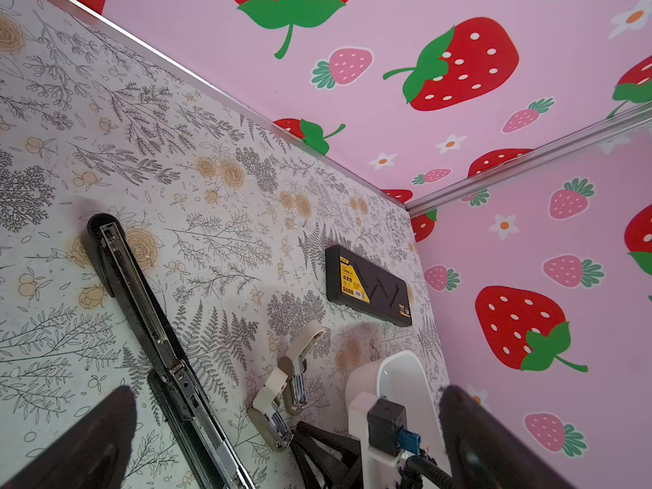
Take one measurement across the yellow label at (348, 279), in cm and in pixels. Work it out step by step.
Physical size ≈ 6.0 cm
Opposite edges: (341, 264), (357, 298)
Size in pixels = √((357 - 341)² + (298 - 264)²) = 38 px
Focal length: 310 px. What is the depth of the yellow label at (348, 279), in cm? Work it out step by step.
Depth = focal length × physical size / size in pixels = 310 × 6.0 / 38 = 48.9 cm
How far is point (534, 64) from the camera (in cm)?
52.7
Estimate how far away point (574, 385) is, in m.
0.636
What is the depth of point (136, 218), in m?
0.322
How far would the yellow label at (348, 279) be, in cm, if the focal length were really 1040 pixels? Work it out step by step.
Depth = focal length × physical size / size in pixels = 1040 × 6.0 / 38 = 164.2 cm
